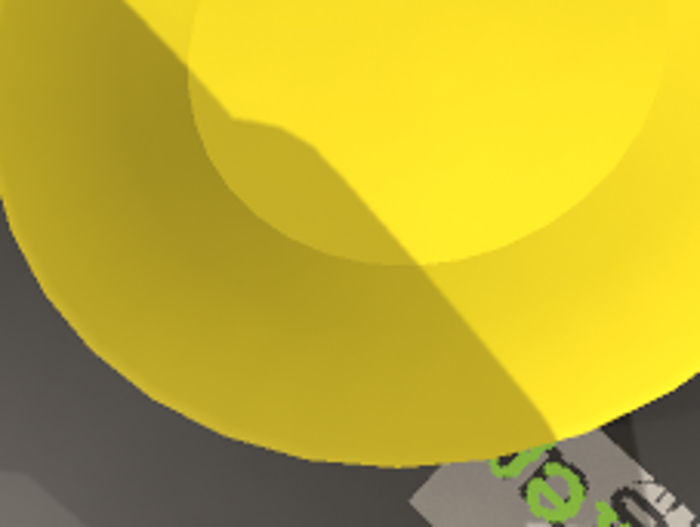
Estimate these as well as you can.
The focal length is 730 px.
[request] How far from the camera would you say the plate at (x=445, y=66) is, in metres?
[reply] Roughly 0.189 metres
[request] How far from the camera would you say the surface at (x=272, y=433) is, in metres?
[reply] Roughly 0.159 metres
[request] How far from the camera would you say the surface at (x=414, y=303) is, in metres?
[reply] Roughly 0.171 metres
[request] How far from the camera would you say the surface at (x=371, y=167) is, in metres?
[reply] Roughly 0.187 metres
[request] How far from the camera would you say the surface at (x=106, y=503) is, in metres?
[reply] Roughly 0.186 metres
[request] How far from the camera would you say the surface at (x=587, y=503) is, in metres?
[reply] Roughly 0.155 metres
